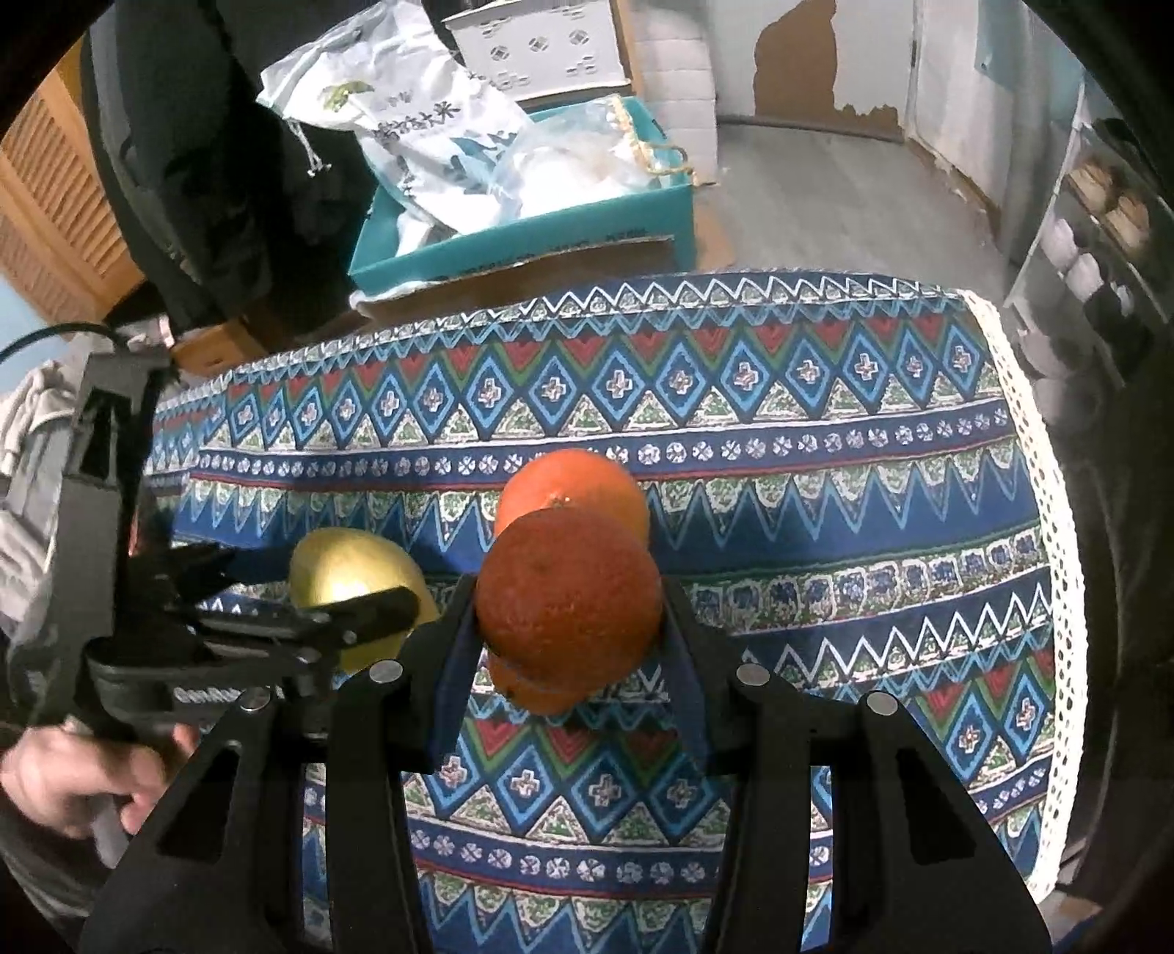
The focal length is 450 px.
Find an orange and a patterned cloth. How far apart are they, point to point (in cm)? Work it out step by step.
Orange: at (560, 478), depth ≈ 18.1 cm
Patterned cloth: at (833, 455), depth ≈ 20.5 cm
Offset in the image plane ≈ 14.1 cm
Depth offset = 20.5 - 18.1 = 2.4 cm
Straight-line distance = sqrt(offset in the image plane^2 + depth offset^2) = sqrt(14.1^2 + 2.4^2) = 14.3 cm
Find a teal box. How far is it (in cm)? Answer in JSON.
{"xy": [662, 210], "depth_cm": 36.1}
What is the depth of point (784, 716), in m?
0.061
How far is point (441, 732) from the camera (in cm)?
7.0
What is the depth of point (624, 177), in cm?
36.7
